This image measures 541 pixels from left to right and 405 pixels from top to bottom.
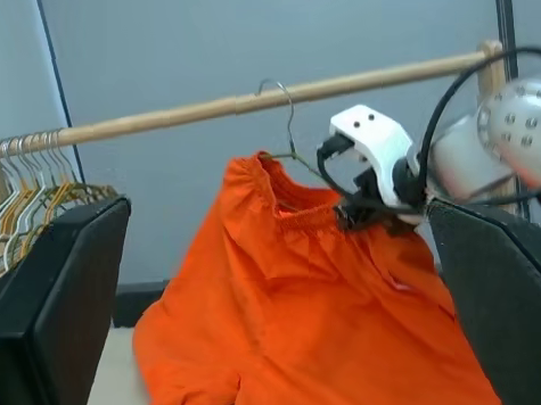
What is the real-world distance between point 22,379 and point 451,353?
17.32 inches

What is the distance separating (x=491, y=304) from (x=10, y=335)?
0.079 m

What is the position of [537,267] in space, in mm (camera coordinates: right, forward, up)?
(41, 73, -10)

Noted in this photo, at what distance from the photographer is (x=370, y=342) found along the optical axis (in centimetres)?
46.8

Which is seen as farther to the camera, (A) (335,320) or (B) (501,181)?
(A) (335,320)

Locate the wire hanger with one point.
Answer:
(292, 141)

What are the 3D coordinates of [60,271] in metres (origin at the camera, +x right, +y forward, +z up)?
(-0.032, 0.067, -0.011)

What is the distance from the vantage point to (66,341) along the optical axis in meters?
0.068

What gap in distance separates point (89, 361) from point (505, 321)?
7.2 cm

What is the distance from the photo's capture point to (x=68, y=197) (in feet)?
2.322

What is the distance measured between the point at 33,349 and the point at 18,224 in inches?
26.35

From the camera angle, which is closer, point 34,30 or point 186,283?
point 186,283

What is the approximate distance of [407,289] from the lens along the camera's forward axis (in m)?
0.463

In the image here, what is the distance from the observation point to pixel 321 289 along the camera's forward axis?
508 mm

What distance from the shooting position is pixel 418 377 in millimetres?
433

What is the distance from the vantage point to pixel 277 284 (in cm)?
51.5

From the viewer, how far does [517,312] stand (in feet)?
0.253

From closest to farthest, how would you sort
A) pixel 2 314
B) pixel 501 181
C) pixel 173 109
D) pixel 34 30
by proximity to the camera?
1. pixel 2 314
2. pixel 501 181
3. pixel 173 109
4. pixel 34 30
